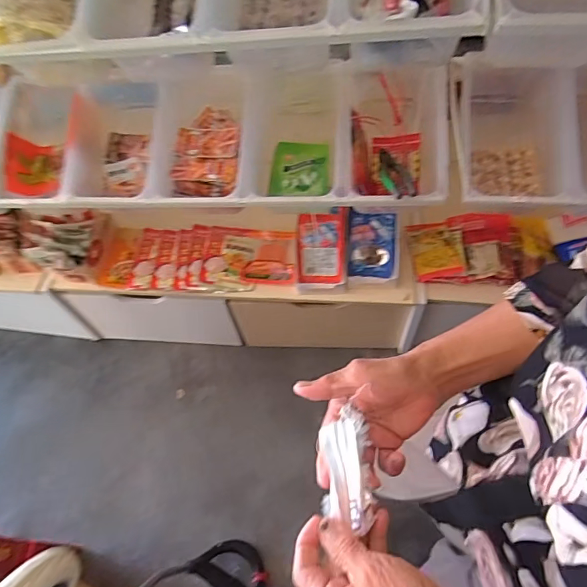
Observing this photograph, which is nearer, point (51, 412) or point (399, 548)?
point (399, 548)

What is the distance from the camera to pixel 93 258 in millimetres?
1141

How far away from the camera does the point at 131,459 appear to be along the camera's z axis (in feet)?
4.025

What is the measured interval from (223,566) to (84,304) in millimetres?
793

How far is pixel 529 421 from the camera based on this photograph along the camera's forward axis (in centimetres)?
31.7

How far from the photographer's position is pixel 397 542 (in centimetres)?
106.4

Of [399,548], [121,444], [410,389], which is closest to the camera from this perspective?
[410,389]

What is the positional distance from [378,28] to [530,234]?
28.77 inches

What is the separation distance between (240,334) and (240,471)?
398 mm

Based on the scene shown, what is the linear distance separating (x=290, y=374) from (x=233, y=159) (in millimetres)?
674

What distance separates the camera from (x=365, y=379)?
0.353 metres

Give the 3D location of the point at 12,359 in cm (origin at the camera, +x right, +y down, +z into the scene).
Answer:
(-93.5, 21.9, 142.6)

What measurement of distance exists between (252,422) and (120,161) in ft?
2.616

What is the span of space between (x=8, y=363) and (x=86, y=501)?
22.25 inches

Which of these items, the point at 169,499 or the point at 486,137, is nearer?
the point at 486,137

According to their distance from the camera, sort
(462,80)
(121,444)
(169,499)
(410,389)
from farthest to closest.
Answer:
(121,444)
(169,499)
(462,80)
(410,389)

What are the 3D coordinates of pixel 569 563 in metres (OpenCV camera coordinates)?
(0.156, 0.153, 0.240)

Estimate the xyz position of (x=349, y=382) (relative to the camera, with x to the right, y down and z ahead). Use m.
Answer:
(0.047, 0.075, 0.359)

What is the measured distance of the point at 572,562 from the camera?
239 millimetres

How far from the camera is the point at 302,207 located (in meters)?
0.875

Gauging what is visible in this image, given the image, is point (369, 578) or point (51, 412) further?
point (51, 412)

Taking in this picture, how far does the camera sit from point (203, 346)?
55.05 inches

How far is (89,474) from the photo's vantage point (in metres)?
1.263
